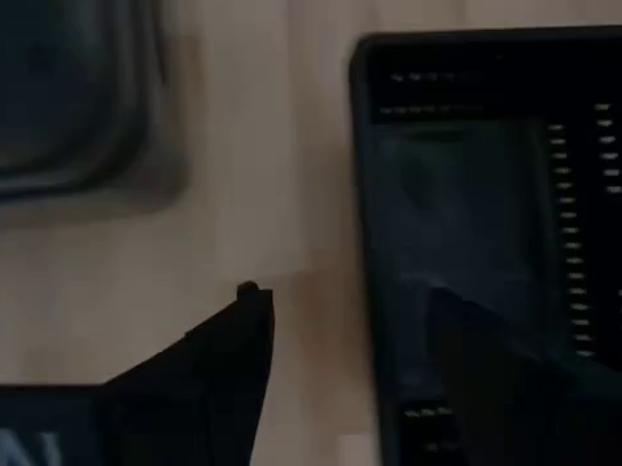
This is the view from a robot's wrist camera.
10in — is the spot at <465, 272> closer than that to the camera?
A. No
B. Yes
B
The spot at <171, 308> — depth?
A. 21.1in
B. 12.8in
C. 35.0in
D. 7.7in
D
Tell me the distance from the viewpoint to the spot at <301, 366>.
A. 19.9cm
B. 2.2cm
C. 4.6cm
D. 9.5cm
A
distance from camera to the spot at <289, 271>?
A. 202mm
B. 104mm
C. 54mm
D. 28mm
A
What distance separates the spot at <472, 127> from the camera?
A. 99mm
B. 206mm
B
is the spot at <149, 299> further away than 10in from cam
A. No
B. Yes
A
